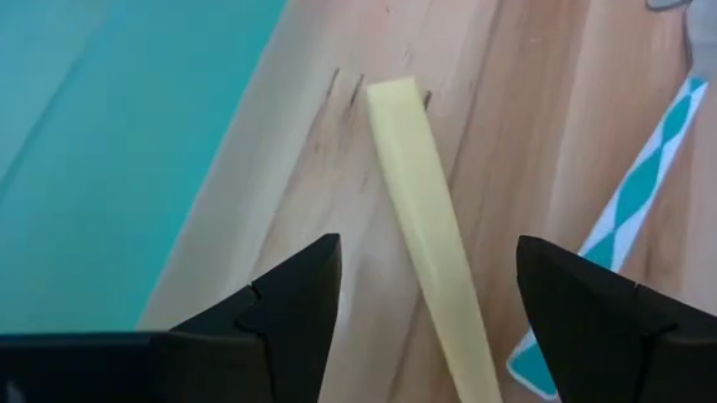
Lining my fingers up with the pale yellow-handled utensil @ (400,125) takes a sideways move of 0.7 centimeters to the left.
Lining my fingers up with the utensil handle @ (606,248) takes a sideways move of 5.5 centimeters to the right.
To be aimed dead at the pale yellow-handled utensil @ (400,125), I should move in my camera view up.
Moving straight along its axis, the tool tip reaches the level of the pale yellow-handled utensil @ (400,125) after 3.7 centimeters.
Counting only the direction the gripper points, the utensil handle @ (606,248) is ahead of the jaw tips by 1.2 centimeters.
